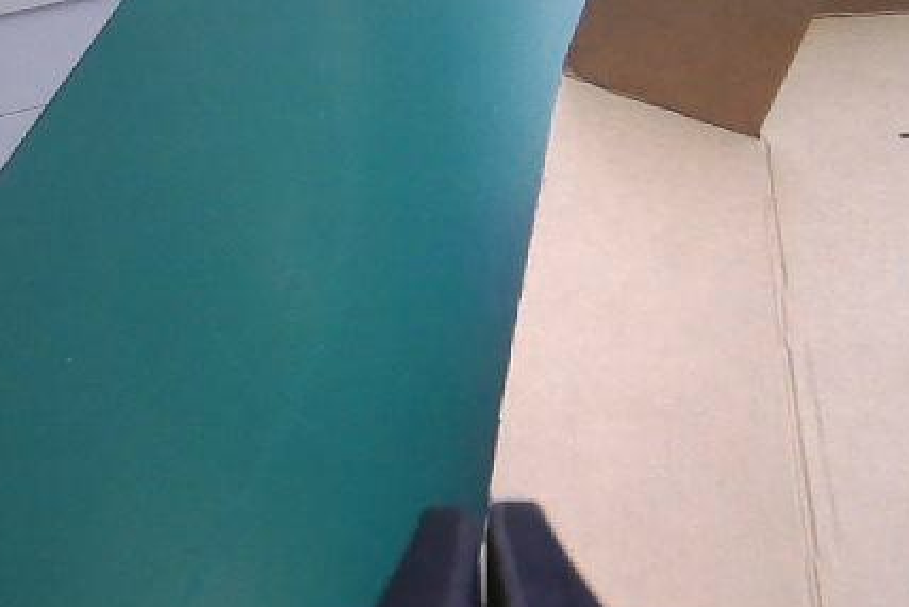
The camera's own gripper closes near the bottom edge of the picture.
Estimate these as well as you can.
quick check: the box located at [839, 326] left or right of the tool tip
Right.
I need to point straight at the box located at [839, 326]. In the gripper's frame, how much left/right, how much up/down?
Right by 0.138 m; down by 0.074 m.
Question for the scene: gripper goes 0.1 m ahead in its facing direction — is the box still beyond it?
Yes.
